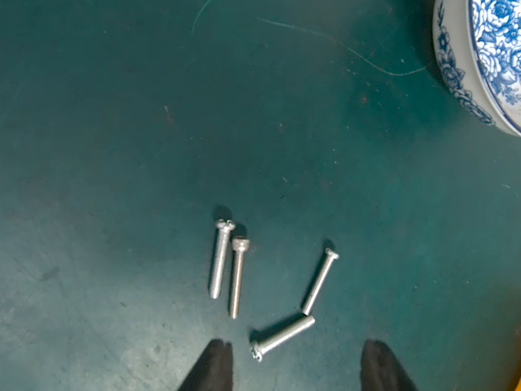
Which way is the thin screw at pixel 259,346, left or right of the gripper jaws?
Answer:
left
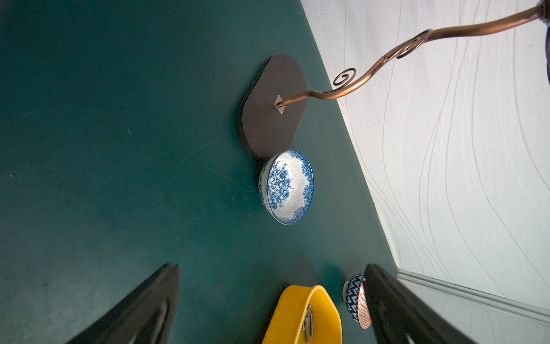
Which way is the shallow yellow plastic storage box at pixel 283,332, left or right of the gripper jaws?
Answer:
right
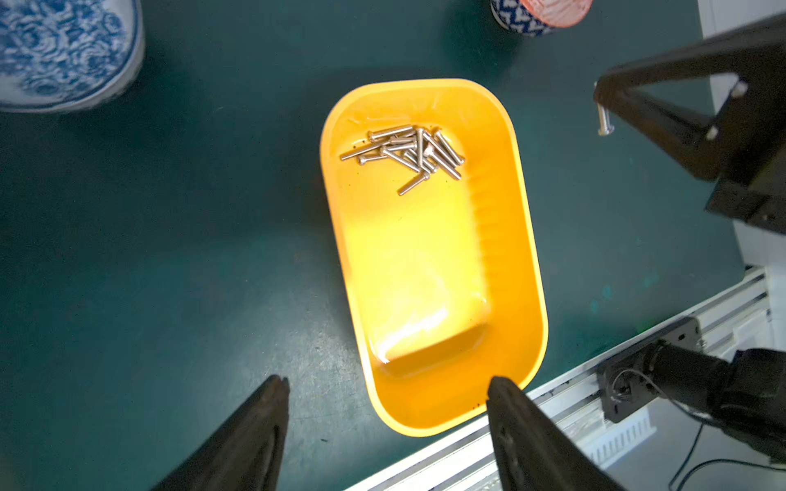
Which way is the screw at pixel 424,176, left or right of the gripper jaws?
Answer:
right
